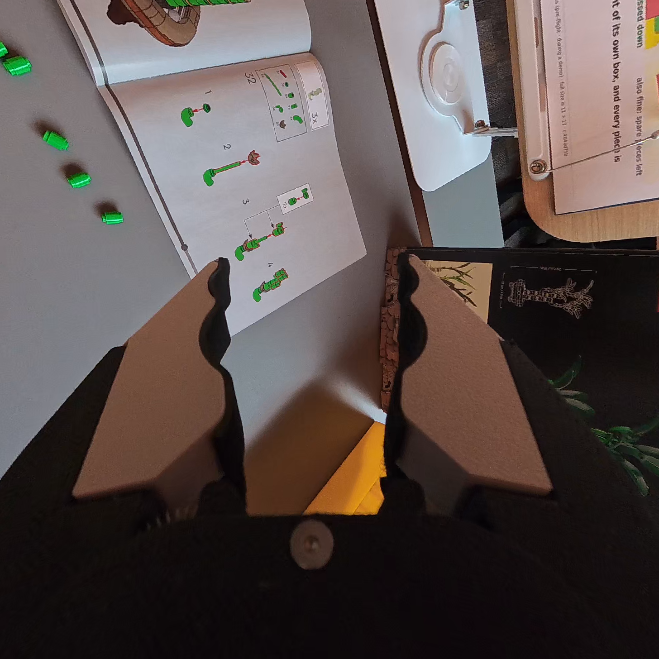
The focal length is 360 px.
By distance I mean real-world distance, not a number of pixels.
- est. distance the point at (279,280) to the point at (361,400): 18 centimeters.
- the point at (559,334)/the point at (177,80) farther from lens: The point at (559,334).
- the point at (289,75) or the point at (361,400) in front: The point at (289,75).
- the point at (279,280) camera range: 32 centimeters.
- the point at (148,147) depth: 23 centimeters.
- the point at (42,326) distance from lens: 22 centimeters.
